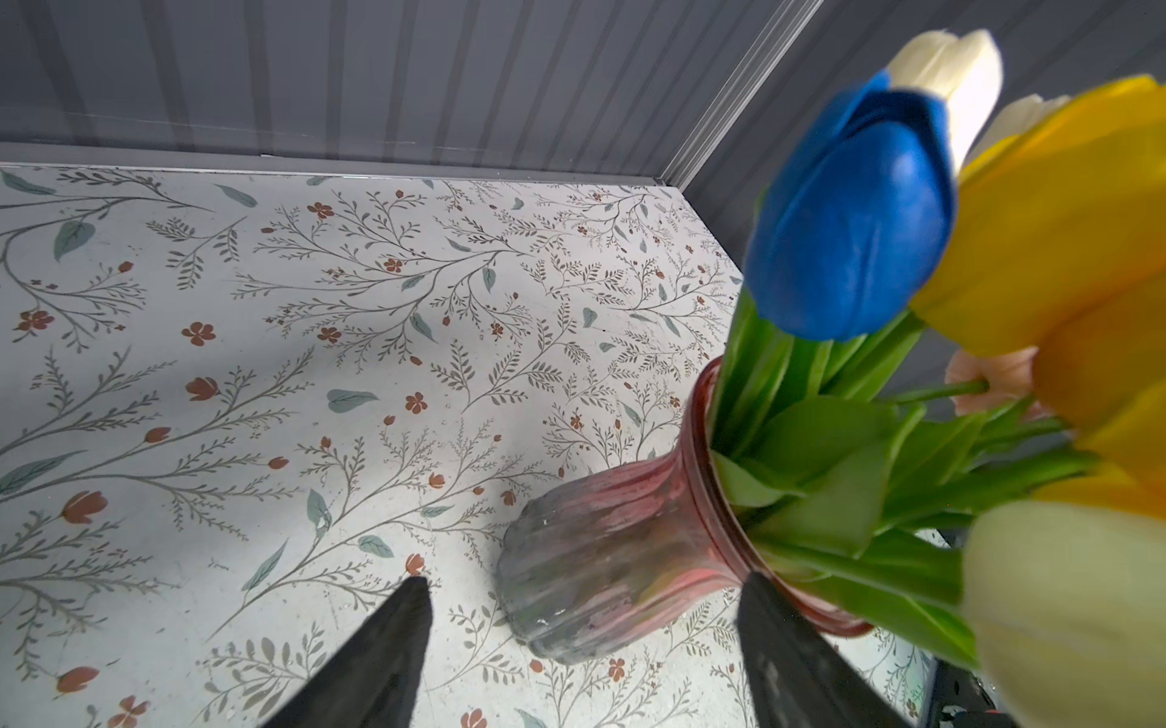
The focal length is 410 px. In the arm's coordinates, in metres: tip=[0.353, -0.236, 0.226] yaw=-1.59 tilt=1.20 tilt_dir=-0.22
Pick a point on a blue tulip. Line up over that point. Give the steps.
Blue tulip: at (852, 214)
Going straight down, the gripper lands at: (420, 667)
Offset right in the picture ~ 0.009 m
Offset up in the picture ~ 0.040 m
Picture right, in the arm's axes = (cos(yaw), sin(yaw)) = (cos(-1.59), sin(-1.59)) = (-0.019, -1.000)
Picture up, in the arm's axes = (-sin(yaw), cos(yaw)) = (1.000, -0.019)
Move = offset right * picture right + offset up * picture up = 0.009 * (-0.019, -1.000) + 0.040 * (1.000, -0.019) = (0.040, -0.010) m
Goal = tip + move = (0.353, -0.236) + (0.040, -0.010) = (0.393, -0.246) m
Length of the move = sqrt(0.040**2 + (-0.010)**2) = 0.041 m
Lined up to begin with (within 0.02 m)? 0.041 >= 0.02, so no
